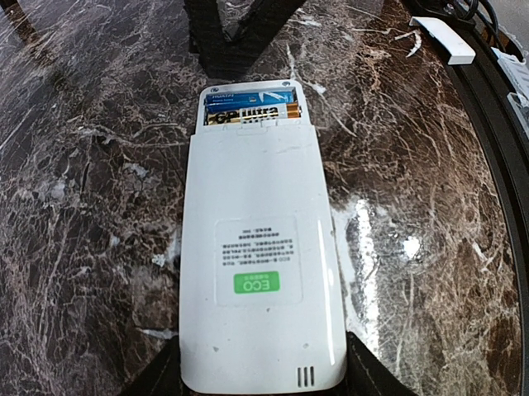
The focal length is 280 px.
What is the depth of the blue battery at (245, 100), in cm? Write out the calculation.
Physical size ≈ 4.2 cm
Edges: (205, 104), (294, 96)
Size in pixels = sqrt((294 - 205)^2 + (104 - 96)^2) = 89 px
Distance = focal length * physical size / size in pixels = 280 * 4.2 / 89 = 13.2 cm
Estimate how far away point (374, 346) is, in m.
0.095
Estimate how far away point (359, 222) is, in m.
0.117
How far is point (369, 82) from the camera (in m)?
0.154
